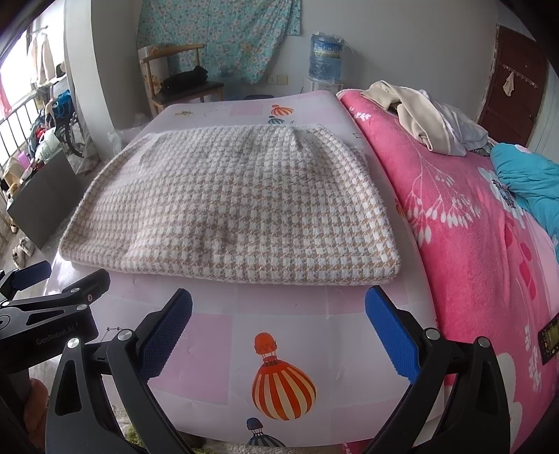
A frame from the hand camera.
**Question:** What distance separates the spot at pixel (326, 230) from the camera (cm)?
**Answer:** It's roughly 23.3 cm from the lens.

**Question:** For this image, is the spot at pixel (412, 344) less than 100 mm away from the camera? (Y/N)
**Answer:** Y.

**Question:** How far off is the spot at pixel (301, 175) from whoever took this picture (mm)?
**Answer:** Looks like 264 mm.

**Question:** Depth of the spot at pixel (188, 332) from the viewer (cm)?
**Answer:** Somewhere near 19.3 cm.

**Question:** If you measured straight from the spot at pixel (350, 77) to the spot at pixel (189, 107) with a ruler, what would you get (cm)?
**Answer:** approx 157.1 cm

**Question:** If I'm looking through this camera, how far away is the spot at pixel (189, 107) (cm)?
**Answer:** Its depth is about 57.2 cm.

